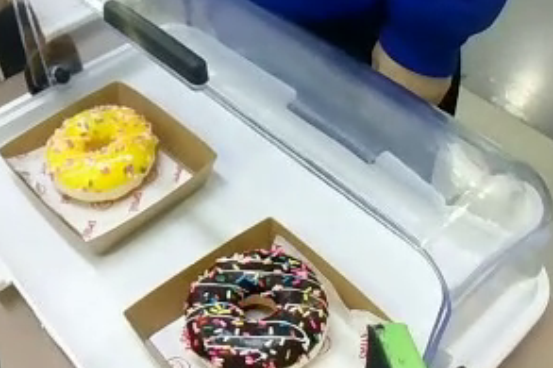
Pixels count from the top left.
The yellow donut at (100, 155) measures 9 cm across.
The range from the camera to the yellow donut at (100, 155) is 54 cm.
